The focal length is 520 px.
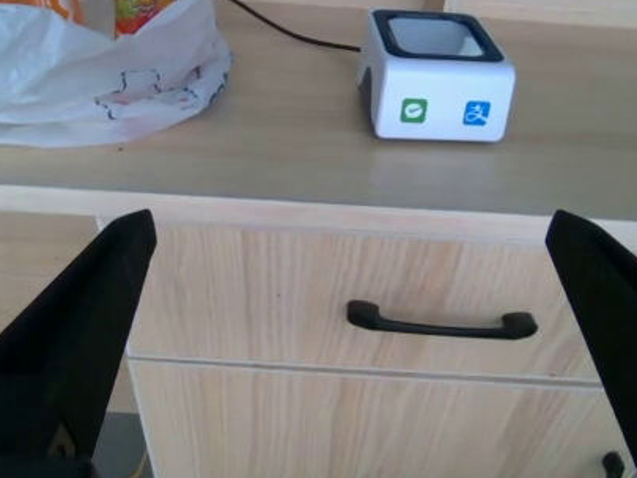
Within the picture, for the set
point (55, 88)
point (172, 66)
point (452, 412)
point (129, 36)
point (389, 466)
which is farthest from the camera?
point (389, 466)

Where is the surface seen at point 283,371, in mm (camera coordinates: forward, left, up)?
(405, 26, -106)

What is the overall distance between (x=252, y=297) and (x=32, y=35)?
0.663 ft

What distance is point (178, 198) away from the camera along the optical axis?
307 millimetres

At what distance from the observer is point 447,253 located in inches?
13.10

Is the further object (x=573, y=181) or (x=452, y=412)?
(x=452, y=412)

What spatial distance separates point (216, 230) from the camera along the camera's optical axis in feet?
1.062

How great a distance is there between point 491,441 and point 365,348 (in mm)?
163

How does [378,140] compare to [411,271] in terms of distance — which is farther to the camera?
[378,140]

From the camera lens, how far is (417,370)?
400 mm

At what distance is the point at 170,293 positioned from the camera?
35.9 centimetres

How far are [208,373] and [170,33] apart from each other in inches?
10.10

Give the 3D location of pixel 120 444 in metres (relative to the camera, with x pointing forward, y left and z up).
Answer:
(1.126, 0.434, -0.454)

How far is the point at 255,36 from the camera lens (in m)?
0.575

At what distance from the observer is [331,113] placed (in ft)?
1.370

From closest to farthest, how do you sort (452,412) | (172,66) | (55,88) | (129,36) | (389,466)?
(55,88) < (129,36) < (172,66) < (452,412) < (389,466)

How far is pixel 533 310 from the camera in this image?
1.188 feet

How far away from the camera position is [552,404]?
0.420 meters

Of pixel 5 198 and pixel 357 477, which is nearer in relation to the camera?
pixel 5 198

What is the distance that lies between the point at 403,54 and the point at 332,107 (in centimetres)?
8.3

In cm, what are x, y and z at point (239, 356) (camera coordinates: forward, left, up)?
(39.7, 6.0, -9.1)

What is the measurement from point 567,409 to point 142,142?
393mm

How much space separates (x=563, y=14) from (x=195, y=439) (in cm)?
71.2
